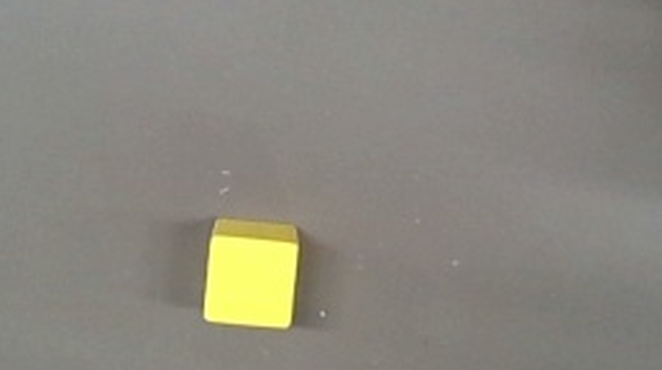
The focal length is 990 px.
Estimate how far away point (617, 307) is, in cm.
60.7
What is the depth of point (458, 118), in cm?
60.1
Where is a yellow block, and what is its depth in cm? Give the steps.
Location: (251, 253)
Edge pixels: (247, 326), (256, 224)
Size in pixels = √((256 - 247)² + (326 - 224)²) = 102 px
Real size ≈ 5.7 cm
Depth = focal length × real size / size in pixels = 990 × 5.7 / 102 = 55.3 cm
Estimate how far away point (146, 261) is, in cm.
60.3
